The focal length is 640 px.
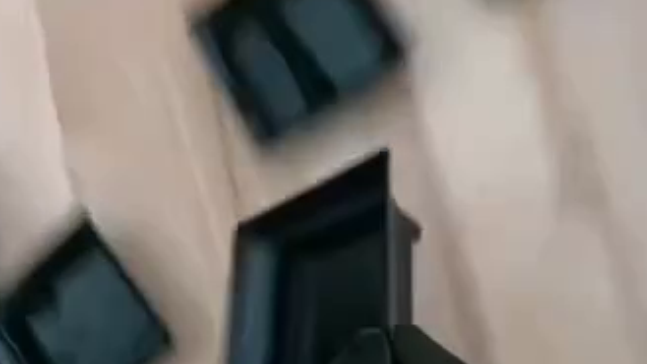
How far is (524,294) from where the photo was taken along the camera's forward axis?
0.196 metres

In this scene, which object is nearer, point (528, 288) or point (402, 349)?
point (402, 349)

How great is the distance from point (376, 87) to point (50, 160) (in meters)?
0.132

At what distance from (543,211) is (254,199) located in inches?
3.82

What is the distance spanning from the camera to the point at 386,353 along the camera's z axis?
0.089 metres

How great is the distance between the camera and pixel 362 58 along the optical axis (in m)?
0.215

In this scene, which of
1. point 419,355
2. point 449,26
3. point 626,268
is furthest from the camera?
point 449,26

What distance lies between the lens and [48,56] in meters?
0.260

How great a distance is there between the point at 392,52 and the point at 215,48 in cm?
6.3

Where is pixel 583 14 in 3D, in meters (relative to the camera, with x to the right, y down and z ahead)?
(0.083, -0.053, 0.207)

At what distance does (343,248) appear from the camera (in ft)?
0.454

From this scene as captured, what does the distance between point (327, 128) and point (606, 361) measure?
0.382 ft

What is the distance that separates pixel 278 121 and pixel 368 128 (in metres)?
0.031

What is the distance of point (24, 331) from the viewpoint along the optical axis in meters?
0.234

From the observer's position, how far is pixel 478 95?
0.694ft

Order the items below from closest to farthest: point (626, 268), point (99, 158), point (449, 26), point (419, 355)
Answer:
point (419, 355) < point (626, 268) < point (449, 26) < point (99, 158)

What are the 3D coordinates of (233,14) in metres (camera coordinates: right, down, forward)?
(-0.032, -0.059, 0.231)

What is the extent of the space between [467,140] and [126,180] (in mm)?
126

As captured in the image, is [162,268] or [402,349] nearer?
[402,349]

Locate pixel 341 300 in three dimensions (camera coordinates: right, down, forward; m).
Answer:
(0.004, 0.025, 0.134)

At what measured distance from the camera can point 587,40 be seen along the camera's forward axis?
205mm

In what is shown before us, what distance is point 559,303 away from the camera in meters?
0.192
